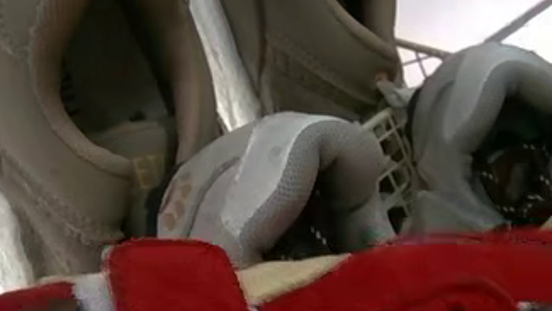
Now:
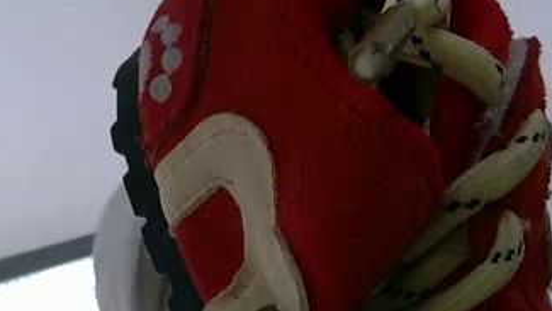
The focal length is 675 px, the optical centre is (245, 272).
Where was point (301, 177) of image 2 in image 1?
moved
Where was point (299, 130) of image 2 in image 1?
moved
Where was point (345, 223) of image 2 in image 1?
moved
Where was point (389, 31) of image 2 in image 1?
moved
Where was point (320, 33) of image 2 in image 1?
moved
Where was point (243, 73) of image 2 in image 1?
moved
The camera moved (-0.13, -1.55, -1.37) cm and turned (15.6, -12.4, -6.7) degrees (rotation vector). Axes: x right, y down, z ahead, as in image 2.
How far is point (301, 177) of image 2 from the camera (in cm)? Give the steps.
In image 1: it moved, so can't triangulate
Estimated depth ≈ 8.4 cm
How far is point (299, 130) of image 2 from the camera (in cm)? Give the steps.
In image 1: it moved, so can't triangulate
Estimated depth ≈ 8.5 cm
